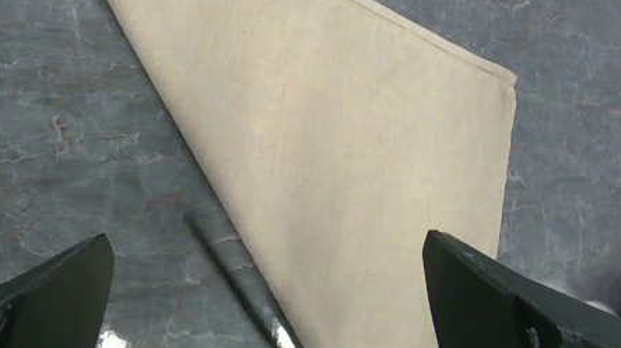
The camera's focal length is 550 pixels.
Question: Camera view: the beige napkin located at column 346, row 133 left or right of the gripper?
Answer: right

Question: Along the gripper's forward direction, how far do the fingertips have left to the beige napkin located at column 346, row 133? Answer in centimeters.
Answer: 21.8

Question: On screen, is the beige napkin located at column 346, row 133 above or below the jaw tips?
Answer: above

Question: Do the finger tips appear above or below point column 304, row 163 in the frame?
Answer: below

